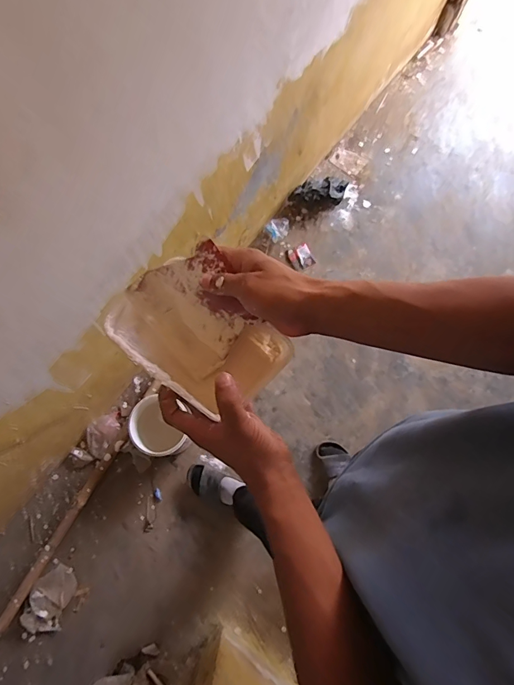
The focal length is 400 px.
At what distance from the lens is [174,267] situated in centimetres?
41.7

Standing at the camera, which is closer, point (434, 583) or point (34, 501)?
point (434, 583)

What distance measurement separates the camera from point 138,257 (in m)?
0.94

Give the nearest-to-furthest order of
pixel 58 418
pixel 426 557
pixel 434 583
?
pixel 434 583 → pixel 426 557 → pixel 58 418

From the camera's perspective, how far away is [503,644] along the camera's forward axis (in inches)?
7.88

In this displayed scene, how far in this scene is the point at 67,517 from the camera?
121.3 centimetres

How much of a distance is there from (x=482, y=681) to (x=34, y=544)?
4.597 feet

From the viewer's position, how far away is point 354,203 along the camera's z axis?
1.56m

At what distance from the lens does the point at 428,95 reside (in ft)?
5.49

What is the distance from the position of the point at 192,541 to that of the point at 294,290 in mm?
1094

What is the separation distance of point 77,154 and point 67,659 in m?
1.37

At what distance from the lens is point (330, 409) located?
4.498 feet

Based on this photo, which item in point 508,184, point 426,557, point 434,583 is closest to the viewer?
point 434,583

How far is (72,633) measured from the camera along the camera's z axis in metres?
1.16

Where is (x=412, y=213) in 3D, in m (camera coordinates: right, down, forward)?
(0.576, -0.477, 1.566)

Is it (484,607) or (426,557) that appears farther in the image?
(426,557)

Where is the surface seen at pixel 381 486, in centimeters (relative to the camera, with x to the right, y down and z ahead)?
(13.8, 16.3, 44.9)

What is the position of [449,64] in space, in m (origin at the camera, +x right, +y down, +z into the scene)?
(0.785, -1.135, 1.759)

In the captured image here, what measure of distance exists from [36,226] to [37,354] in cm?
30.6

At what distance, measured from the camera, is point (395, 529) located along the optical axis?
14.18 inches

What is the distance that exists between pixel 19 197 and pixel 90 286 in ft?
0.97

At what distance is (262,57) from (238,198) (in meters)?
0.38

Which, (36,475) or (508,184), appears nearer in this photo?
(36,475)
